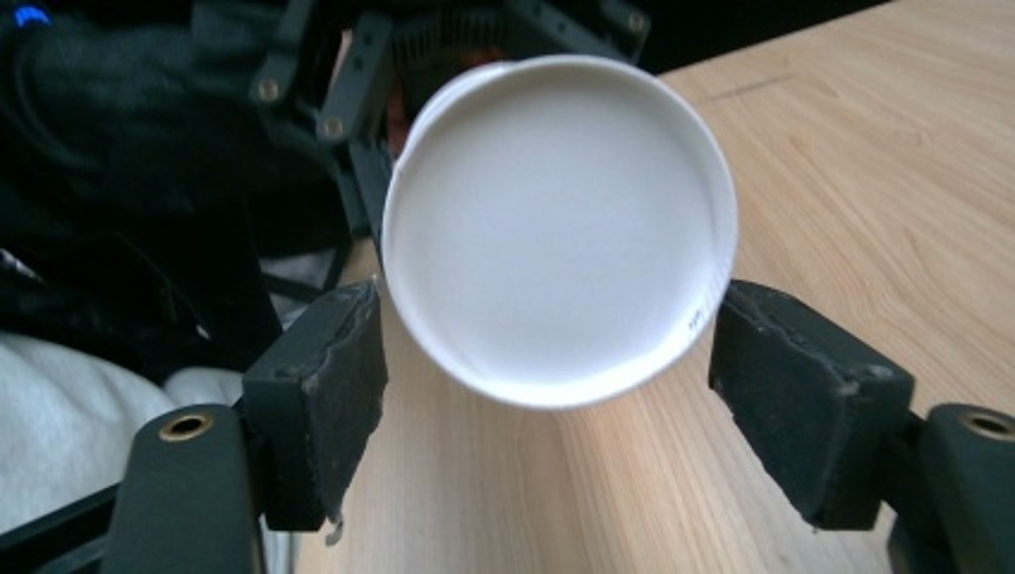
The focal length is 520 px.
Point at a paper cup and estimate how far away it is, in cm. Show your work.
Pixel: (558, 242)
Opposite edges: (384, 231), (736, 231)
Apparent span = 736 - 384 = 352 px
Real span: about 5.9 cm
Depth = focal length * real span / apparent span = 520 * 5.9 / 352 = 8.7 cm
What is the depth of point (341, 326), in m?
0.08
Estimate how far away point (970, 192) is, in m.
0.29
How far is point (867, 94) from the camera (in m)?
0.39
